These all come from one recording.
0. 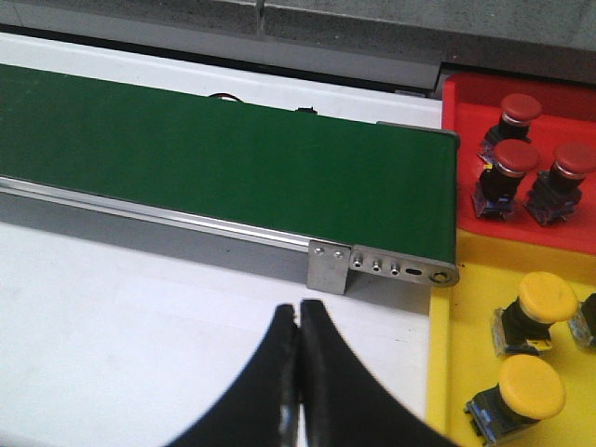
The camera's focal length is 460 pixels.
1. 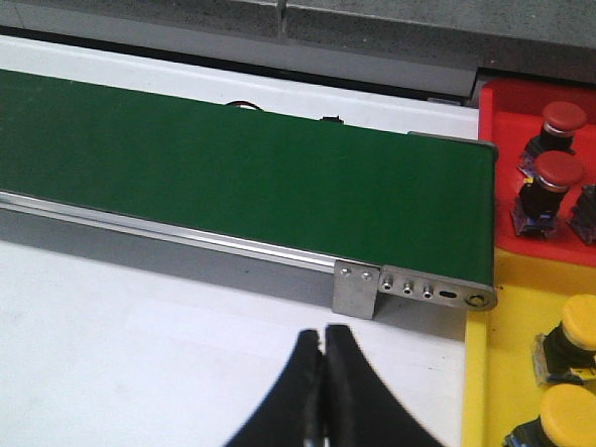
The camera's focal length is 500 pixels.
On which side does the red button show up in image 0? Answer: Right.
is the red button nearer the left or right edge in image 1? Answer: Right.
